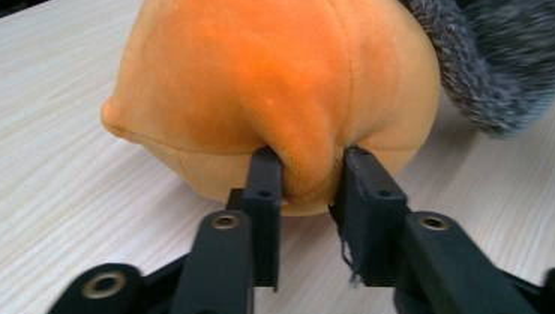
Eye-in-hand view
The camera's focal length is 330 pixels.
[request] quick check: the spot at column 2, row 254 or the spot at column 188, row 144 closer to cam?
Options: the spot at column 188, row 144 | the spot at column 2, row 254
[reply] the spot at column 188, row 144
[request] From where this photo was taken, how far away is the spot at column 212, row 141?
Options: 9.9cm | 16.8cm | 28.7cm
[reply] 9.9cm
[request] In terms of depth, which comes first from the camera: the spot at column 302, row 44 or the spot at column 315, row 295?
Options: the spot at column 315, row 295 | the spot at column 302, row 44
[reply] the spot at column 302, row 44
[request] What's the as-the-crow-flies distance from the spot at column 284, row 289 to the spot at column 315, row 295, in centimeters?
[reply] 1.4cm
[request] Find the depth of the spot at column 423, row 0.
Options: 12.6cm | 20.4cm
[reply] 12.6cm
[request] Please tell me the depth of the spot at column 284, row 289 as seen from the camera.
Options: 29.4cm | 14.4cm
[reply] 14.4cm
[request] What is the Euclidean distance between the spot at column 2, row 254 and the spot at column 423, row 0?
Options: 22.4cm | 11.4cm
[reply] 22.4cm
